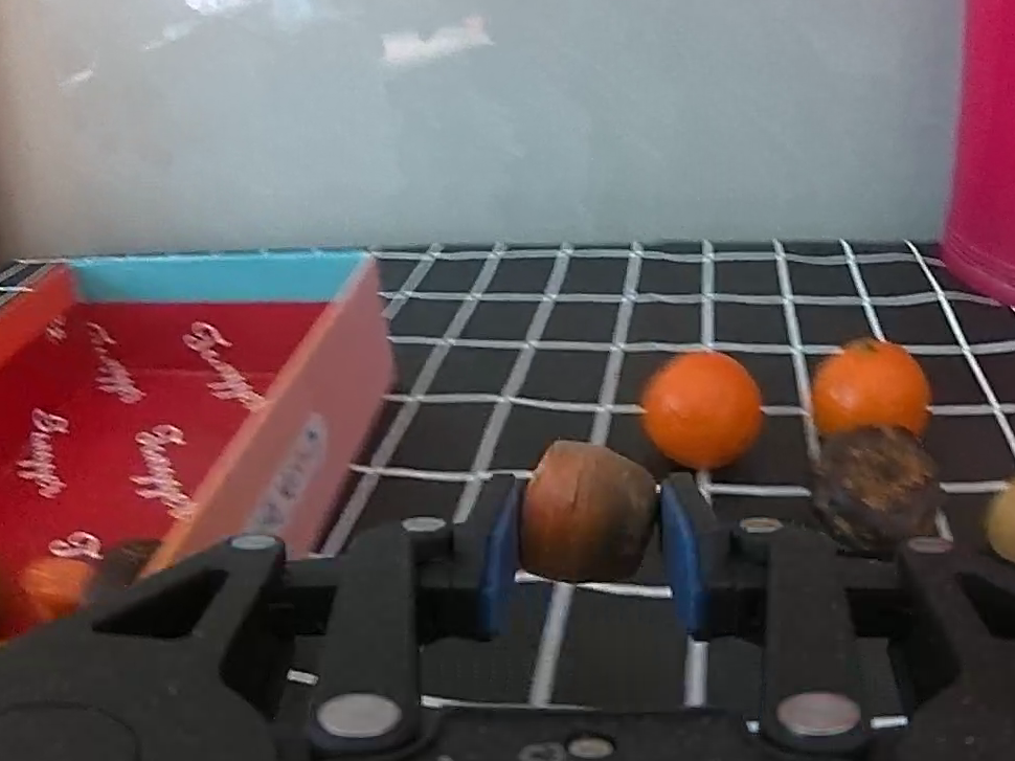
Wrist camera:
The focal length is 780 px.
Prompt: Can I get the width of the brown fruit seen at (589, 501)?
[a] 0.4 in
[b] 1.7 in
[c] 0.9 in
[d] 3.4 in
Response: [c] 0.9 in

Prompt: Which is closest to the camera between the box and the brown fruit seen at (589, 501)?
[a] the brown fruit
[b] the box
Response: [a] the brown fruit

